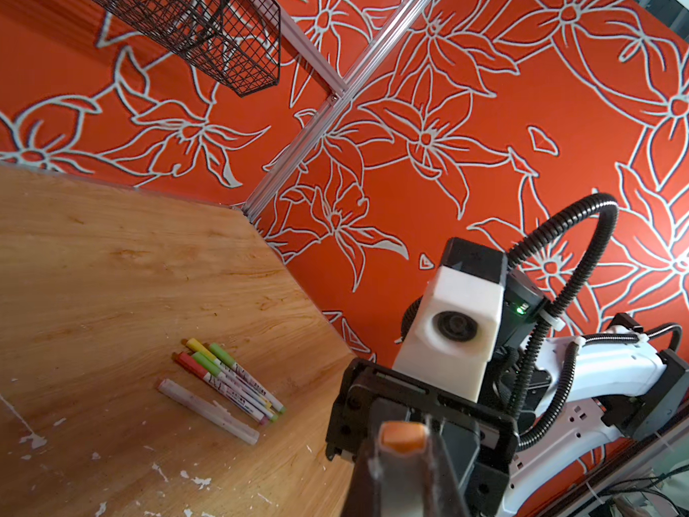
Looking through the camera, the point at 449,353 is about 15 centimetres away.
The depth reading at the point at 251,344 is 59 centimetres.
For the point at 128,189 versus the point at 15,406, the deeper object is the point at 128,189.
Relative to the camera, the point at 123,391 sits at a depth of 41 centimetres.
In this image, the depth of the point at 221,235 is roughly 78 centimetres.
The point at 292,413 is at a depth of 54 centimetres.
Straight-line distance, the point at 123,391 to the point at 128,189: 39 centimetres.
